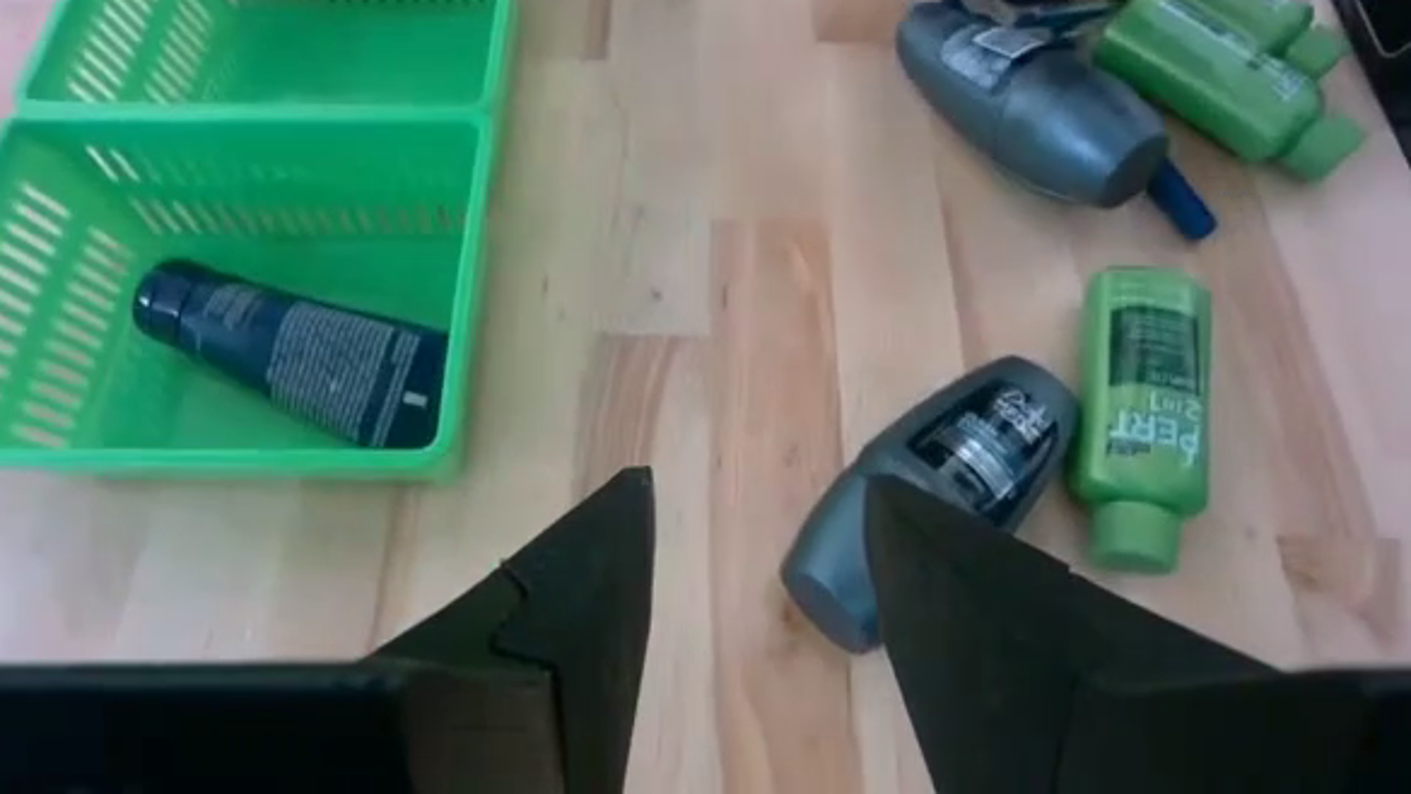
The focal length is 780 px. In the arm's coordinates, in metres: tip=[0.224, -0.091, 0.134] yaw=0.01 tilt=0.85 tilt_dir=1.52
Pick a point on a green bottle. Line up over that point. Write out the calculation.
Green bottle: at (1142, 411)
Where the gripper would land: (695, 651)
Error right in the image ~ 0.134 m
Error up in the image ~ 0.065 m
Image right, in the arm's axes = (cos(yaw), sin(yaw)) = (cos(0.01), sin(0.01)) = (1.000, 0.010)
Image up, in the arm's axes = (-sin(yaw), cos(yaw)) = (-0.010, 1.000)
Move = error right * image right + error up * image up = 0.134 * (1.000, 0.010) + 0.065 * (-0.010, 1.000) = (0.133, 0.066) m
New position = tip + move = (0.224, -0.091) + (0.133, 0.066) = (0.357, -0.025) m
Length of the move = sqrt(0.133**2 + 0.066**2) = 0.148 m
Lined up before the move (within 0.02 m)? 0.148 >= 0.02, so no
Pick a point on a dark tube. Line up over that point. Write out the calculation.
Dark tube: at (293, 353)
Where the gripper would land: (695, 651)
Error right in the image ~ -0.122 m
Error up in the image ~ 0.080 m
Image right, in the arm's axes = (cos(yaw), sin(yaw)) = (cos(0.01), sin(0.01)) = (1.000, 0.010)
Image up, in the arm's axes = (-sin(yaw), cos(yaw)) = (-0.010, 1.000)
Move = error right * image right + error up * image up = -0.122 * (1.000, 0.010) + 0.080 * (-0.010, 1.000) = (-0.123, 0.079) m
New position = tip + move = (0.224, -0.091) + (-0.123, 0.079) = (0.101, -0.012) m
Length of the move = sqrt((-0.123)**2 + 0.079**2) = 0.146 m
Lined up before the move (within 0.02 m)? 0.146 >= 0.02, so no
